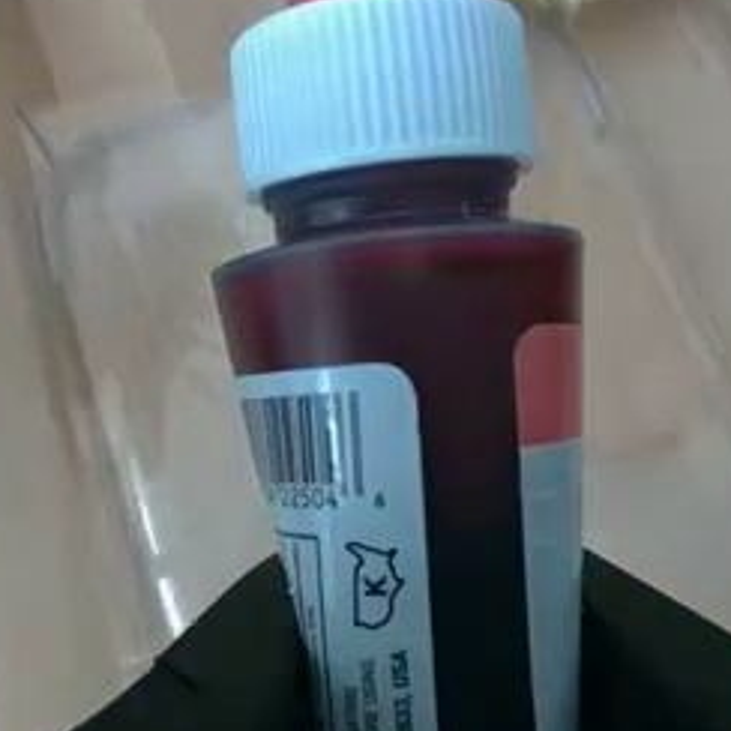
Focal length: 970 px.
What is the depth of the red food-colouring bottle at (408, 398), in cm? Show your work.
Real size ~ 2.7 cm
Endpoints: (244, 403), (579, 394)
Size in the image = sqrt((579 - 244)**2 + (403 - 394)**2) = 335 px
Depth = focal length * real size / size in the image = 970 * 2.7 / 335 = 7.8 cm
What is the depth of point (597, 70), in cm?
25.0
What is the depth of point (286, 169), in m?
0.077
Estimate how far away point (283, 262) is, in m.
0.075
